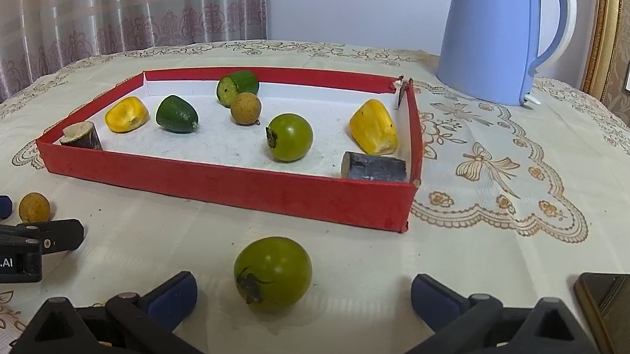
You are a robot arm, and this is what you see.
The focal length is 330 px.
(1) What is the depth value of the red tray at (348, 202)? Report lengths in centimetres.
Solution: Around 17.7 centimetres.
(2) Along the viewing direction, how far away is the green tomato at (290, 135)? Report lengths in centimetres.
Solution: Somewhere near 22.6 centimetres.
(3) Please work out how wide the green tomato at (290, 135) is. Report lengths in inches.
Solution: It's about 1.3 inches across.
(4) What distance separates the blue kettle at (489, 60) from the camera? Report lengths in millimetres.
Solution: 362 millimetres.
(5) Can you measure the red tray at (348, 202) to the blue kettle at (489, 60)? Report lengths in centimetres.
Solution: I'd say 34.9 centimetres.
